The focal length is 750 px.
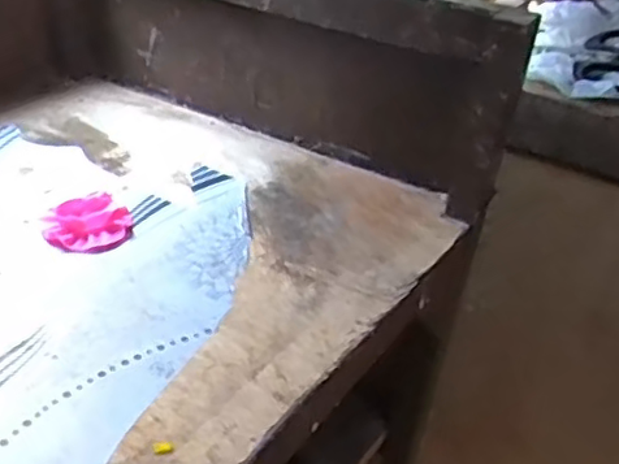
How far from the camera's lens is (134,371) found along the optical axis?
48.6 cm

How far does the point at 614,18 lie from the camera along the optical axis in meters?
0.724

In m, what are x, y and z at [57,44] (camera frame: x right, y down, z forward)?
(-0.296, -0.220, 0.869)

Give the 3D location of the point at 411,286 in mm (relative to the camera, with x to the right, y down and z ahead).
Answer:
(81, 44, 601)

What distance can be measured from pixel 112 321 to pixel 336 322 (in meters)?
0.163

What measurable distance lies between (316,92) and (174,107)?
180mm

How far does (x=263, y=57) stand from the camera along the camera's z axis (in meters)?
0.777

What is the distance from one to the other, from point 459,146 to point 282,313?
9.27 inches

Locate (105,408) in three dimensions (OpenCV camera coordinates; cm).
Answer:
(-12.8, 11.1, 45.4)

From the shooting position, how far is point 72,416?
0.445 m

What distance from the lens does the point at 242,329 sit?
53.1 cm

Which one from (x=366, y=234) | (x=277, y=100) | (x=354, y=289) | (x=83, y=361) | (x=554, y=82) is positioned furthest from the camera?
(x=277, y=100)

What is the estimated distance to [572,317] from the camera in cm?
80.2

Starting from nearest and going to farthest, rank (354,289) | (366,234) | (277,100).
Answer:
1. (354,289)
2. (366,234)
3. (277,100)

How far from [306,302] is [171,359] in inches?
4.71

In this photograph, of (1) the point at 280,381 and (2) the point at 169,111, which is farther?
(2) the point at 169,111

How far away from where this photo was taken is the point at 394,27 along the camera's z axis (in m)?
0.664

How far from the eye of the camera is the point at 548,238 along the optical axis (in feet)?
2.547

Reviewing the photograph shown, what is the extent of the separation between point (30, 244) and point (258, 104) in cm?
32.1

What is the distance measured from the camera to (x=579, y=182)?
2.416ft

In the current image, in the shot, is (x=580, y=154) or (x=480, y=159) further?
(x=580, y=154)

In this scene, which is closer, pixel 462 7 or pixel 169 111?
pixel 462 7

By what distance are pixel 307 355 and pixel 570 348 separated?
1.352ft
